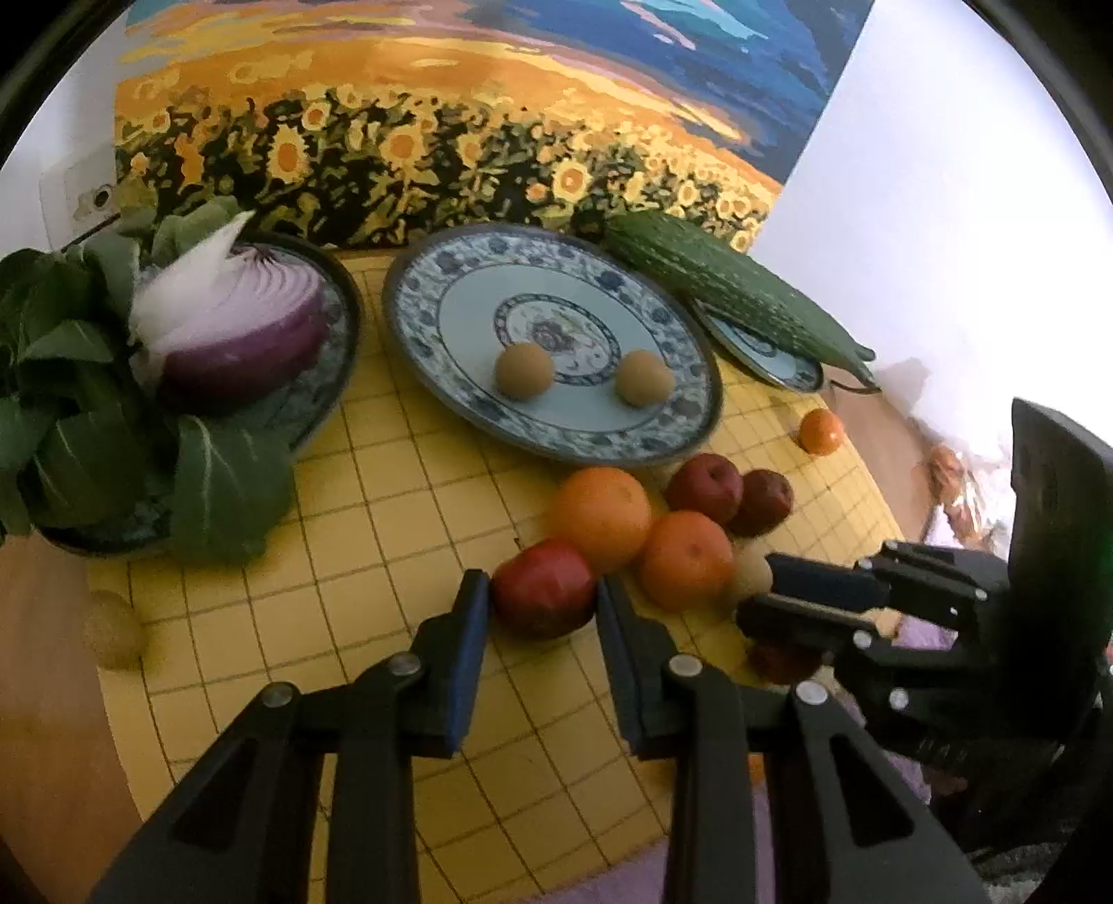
**Question:** I need the width of the dark red apple at (542,587). Reply in plain English.
**Answer:** Roughly 3.0cm.

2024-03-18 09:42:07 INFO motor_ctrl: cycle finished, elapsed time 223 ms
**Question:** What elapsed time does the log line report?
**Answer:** The log line reports an elapsed time of 223 ms.

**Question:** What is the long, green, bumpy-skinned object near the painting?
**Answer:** It looks like a long green vegetable, similar to a cucumber.

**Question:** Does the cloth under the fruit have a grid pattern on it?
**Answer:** Yes, it does.

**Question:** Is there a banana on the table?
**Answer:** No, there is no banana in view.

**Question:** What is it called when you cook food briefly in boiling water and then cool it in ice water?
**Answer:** Blanching

